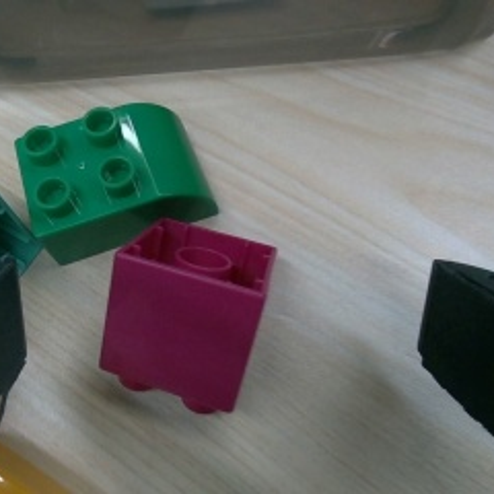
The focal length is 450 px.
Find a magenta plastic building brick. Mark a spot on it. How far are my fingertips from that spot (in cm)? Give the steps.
Where the fingertips would meet: at (217, 272), depth: about 11.2 cm
Magenta plastic building brick: at (190, 280), depth: about 7.6 cm
Forward = object depth - fingertip depth = 7.6 - 11.2 = -3.6 cm
Right of the fingertips: about -0.7 cm
Down from the fingertips: about -0.1 cm
Distance = sqrt(forward^2 + right^2 + down^2) = sqrt((-3.6)^2 + (-0.7)^2 + (-0.1)^2) = 3.7 cm
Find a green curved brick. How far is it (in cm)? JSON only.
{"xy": [108, 165], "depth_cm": 11.2}
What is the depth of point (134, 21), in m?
0.127
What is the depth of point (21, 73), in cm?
14.3
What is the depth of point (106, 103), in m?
0.150
